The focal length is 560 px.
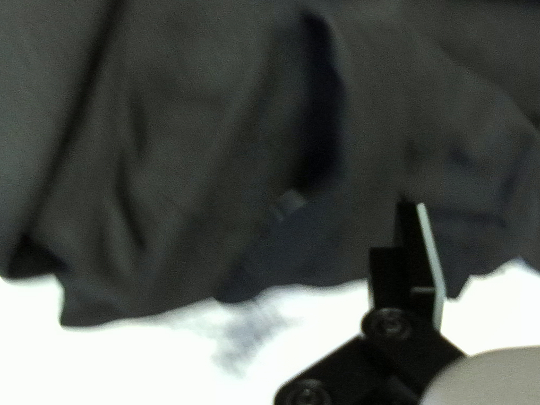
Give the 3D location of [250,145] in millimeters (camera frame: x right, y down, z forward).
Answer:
(-7, -21, 213)

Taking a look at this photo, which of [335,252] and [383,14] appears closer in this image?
[383,14]

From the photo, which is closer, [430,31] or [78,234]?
[78,234]

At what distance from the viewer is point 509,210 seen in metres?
0.285

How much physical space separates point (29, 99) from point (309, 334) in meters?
0.208

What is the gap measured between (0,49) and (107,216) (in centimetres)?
6.3

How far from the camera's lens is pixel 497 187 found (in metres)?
0.274

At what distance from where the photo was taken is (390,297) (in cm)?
11.3

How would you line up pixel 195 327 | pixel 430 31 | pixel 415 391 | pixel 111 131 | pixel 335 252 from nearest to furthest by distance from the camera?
pixel 415 391 → pixel 111 131 → pixel 430 31 → pixel 335 252 → pixel 195 327

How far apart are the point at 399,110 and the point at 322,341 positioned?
16.4cm

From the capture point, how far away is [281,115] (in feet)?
0.704

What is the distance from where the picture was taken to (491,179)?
10.61 inches

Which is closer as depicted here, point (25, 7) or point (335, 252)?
point (25, 7)

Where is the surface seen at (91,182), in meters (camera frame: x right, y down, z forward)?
(-0.059, -0.007, 0.198)

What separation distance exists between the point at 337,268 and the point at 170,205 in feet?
0.316

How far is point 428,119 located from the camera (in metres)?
0.238

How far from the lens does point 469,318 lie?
379mm

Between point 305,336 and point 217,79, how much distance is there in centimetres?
18.0

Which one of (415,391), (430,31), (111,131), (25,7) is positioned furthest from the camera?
(430,31)

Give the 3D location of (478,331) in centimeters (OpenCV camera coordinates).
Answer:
(15.2, 9.4, 39.3)

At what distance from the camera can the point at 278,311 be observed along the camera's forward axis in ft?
1.005

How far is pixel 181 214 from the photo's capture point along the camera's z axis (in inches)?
8.05

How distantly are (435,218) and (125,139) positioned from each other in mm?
158
